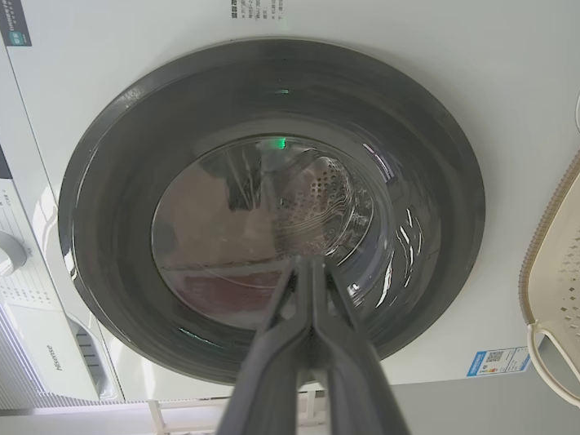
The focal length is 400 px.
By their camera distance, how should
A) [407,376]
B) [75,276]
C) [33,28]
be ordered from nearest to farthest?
[33,28] < [75,276] < [407,376]

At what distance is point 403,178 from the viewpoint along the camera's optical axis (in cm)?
41.5

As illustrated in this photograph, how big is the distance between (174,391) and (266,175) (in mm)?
368

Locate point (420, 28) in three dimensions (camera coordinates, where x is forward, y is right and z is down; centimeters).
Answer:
(35.0, 11.7, -17.0)

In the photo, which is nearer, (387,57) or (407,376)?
(387,57)

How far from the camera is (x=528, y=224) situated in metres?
0.482

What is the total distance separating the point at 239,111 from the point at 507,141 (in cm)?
28.5

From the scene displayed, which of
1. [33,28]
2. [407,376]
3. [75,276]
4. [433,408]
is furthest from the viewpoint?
[433,408]

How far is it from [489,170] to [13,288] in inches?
22.65

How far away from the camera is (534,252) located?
471mm

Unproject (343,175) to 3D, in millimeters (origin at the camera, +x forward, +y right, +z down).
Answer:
(466, 61, -50)

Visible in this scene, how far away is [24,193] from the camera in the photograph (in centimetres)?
41.6

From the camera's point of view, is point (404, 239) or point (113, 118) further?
point (404, 239)

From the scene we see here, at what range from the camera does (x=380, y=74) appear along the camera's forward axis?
33.4 cm

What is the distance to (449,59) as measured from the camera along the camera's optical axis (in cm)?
36.6

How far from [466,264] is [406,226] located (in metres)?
0.087

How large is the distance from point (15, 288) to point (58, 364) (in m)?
0.145

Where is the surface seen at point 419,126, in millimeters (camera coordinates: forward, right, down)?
(368, 120, -84)

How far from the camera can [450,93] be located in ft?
1.262

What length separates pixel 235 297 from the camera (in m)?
0.539

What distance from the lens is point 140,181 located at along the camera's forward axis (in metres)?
0.401

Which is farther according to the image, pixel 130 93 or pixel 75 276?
pixel 75 276

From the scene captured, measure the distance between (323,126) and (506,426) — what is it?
0.722 meters
